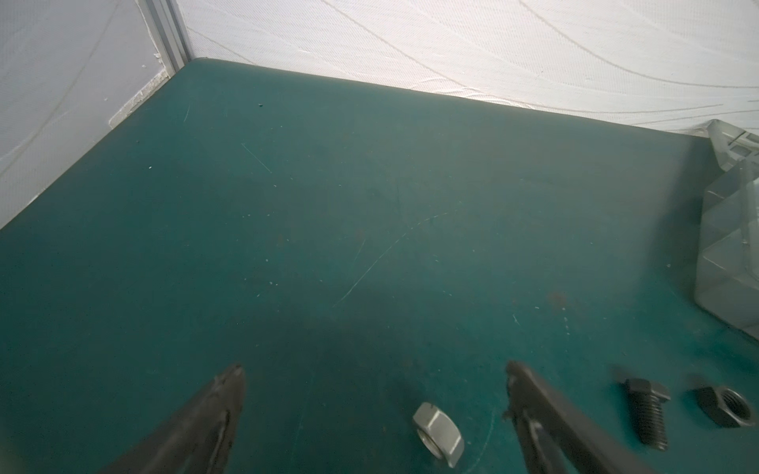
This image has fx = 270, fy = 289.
Depth estimate for the silver nut at (x=437, y=433), please. (Unit: inches) 5.0 in.
State whether the silver nut at (x=437, y=433) appears left or right of the gripper. Right.
